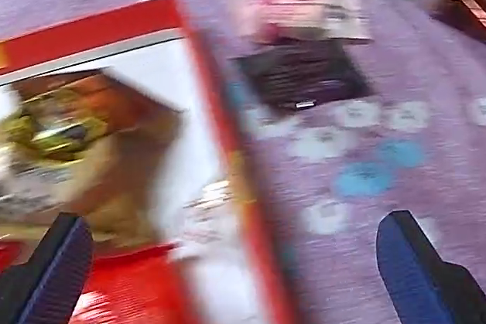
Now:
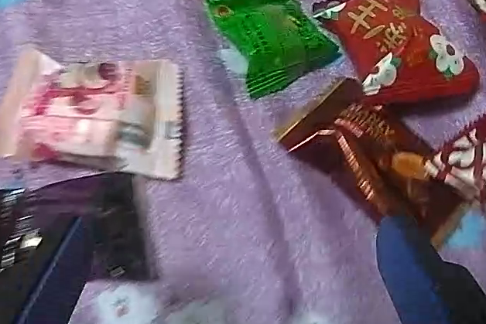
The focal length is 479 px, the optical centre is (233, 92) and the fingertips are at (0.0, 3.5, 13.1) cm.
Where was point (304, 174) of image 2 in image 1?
[448, 30]
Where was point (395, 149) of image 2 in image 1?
out of view
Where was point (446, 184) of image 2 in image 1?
out of view
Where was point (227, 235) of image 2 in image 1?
[412, 65]
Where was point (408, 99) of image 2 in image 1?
out of view
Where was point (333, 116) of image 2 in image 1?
out of view
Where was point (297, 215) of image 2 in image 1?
[453, 49]
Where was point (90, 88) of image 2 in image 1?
out of view
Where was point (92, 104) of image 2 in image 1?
out of view
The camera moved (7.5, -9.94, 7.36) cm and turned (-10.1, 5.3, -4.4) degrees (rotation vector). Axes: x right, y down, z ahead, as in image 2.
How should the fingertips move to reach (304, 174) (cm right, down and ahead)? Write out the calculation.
Same point in image 1: (448, 30)
Lens distortion: large, but it has little effect on this depth
Without the rotation = (448, 30) rotated by (10.1, -5.3, 4.4) degrees = (411, -39)
Shift in y = -39 - 174 = -213 px
Pixels from centre = -39 - 92 = -131 px
Depth = (focal length * move down - pixels from centre * move ahead) / shift = (479 * (-9.94) - (-131) * 7.36) / (-213) = (-4761.26 - (-964.16)) / (-213) = -3797.1 / (-213) = 17.8 cm
Right of the camera = (x - centre x) * depth / focal length = (304 - 233) * 17.8 / 479 = 2.6 cm
Down from the camera = (y - centre y) * depth / focal length = (174 - 92) * 17.8 / 479 = 3.0 cm
From the fingertips = (right, down, depth) - fingertips = (2.6, 3.0, 17.8) - (0.0, 3.5, 13.1) = (2.6, -0.5, 4.7) cm
If I closed now, would that point be between the fingertips? no
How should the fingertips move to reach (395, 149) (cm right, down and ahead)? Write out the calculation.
Same point in image 1: out of view, so can't triangulate
Depth ≈ 16.5 cm
Right of the camera ≈ 5.9 cm
Down from the camera ≈ 2.1 cm
From the fingertips = (right, down, depth) - fingertips = (5.9, 2.1, 16.5) - (0.0, 3.5, 13.1) = (5.9, -1.4, 3.4) cm
If I closed now, would that point be between the fingertips? no
